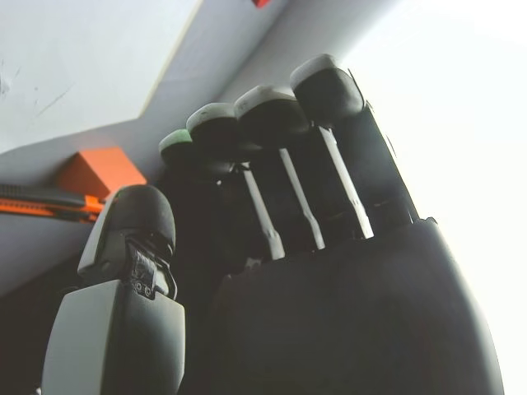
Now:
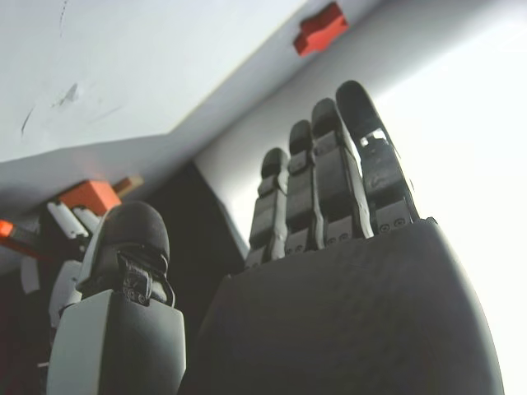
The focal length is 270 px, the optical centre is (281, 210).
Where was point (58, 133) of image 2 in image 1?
[7, 131]
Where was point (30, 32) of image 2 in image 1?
out of view
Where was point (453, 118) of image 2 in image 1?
[445, 51]
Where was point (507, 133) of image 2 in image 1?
[510, 58]
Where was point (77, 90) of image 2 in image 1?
[4, 80]
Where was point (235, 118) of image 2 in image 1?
[213, 94]
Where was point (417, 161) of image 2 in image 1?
[411, 108]
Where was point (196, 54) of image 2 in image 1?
[127, 21]
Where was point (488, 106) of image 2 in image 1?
[484, 30]
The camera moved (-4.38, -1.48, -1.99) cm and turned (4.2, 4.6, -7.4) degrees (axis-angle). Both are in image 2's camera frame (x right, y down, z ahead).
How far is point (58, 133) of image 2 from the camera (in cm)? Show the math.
In image 1: (7, 131)
Lens distortion: too large to triangulate
Estimated depth ≈ 21.3 cm
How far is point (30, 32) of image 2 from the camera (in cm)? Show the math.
In image 1: out of view, so can't triangulate
Estimated depth ≈ 12.3 cm
